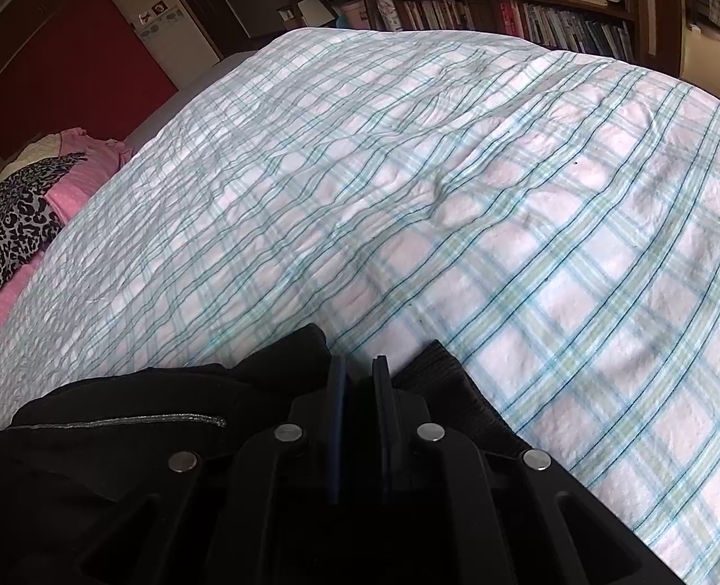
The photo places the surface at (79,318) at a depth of 33cm.
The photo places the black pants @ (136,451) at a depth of 16cm.
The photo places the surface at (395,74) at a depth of 29cm.
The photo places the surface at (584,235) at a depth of 12cm.
